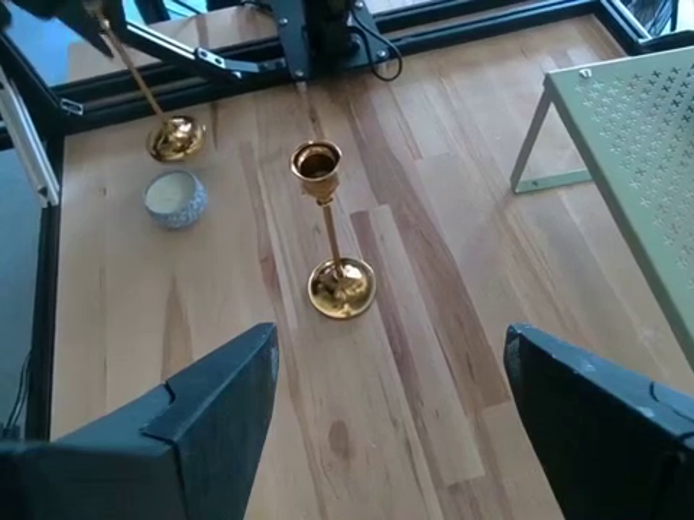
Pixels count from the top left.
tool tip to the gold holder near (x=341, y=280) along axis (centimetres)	32.5
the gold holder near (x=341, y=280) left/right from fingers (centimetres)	2.5 left
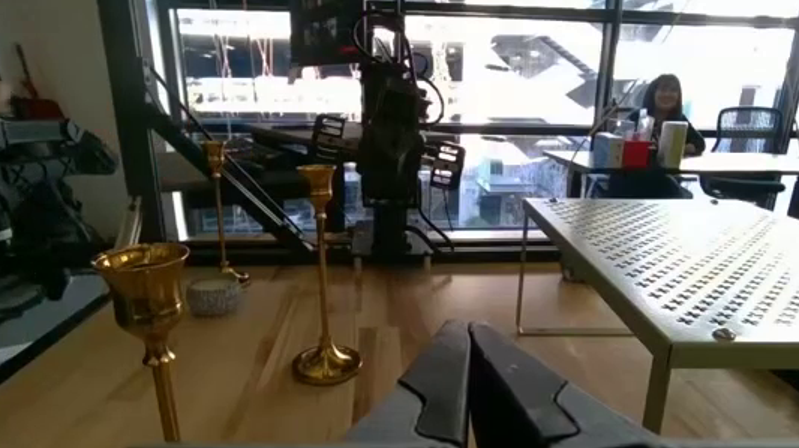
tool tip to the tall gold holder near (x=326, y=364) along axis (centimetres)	29.6
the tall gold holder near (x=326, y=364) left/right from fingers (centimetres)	10.7 left
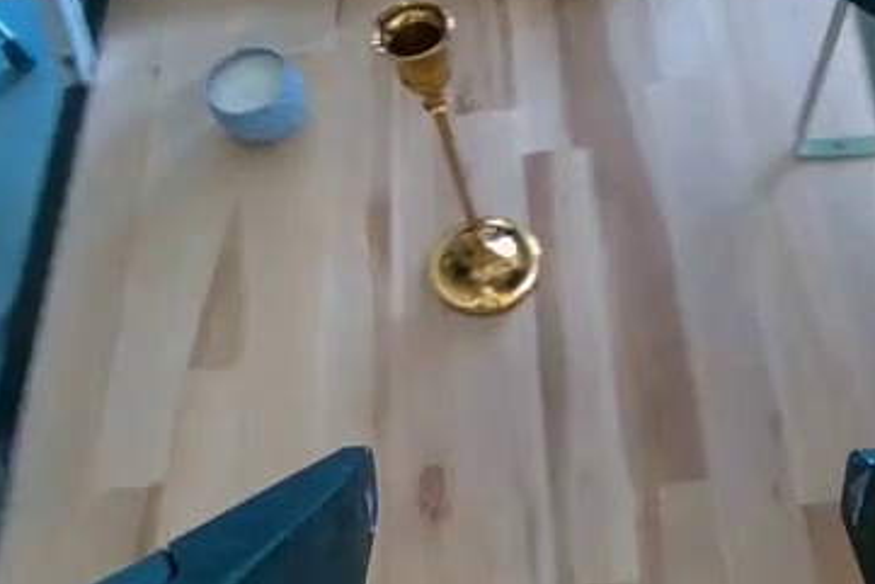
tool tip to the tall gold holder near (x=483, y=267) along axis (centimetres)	36.9
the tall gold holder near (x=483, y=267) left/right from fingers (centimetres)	5.3 left
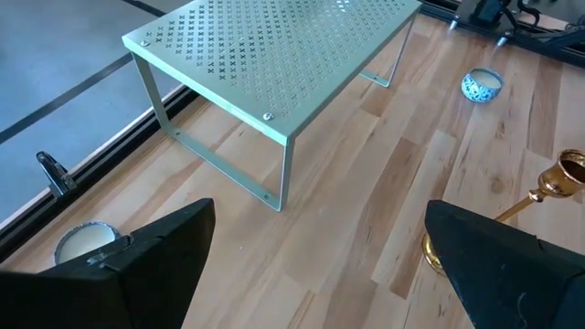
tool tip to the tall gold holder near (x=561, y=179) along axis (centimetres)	9.7
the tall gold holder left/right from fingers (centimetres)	18.0 right
